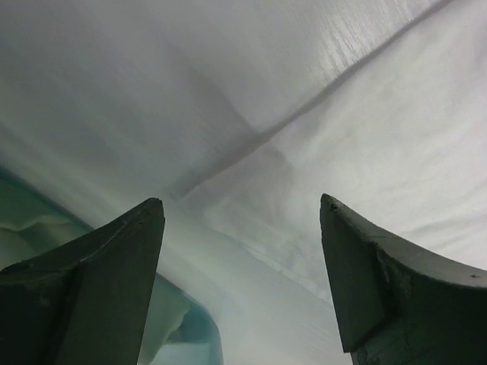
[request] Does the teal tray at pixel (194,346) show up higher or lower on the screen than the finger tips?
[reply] In the picture, the teal tray at pixel (194,346) appears lower than the finger tips.
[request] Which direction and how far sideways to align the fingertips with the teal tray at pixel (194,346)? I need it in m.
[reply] My estimate is 0.028 m to the left.
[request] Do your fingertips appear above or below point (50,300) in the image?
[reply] In the image, the fingertips are above point (50,300).
